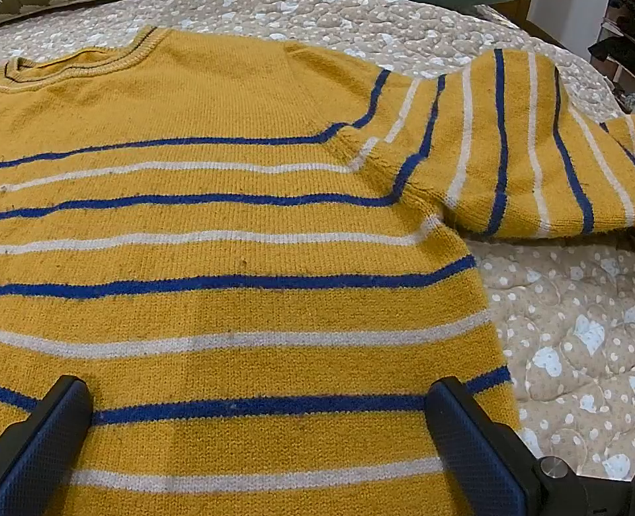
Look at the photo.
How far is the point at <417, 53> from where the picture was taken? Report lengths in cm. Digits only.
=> 29.9
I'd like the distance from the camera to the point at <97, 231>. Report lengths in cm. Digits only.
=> 13.5
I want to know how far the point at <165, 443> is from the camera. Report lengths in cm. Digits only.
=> 9.0
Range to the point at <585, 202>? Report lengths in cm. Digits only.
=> 14.2
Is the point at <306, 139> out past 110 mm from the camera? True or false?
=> True
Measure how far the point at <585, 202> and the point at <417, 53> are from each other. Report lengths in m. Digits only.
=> 0.215
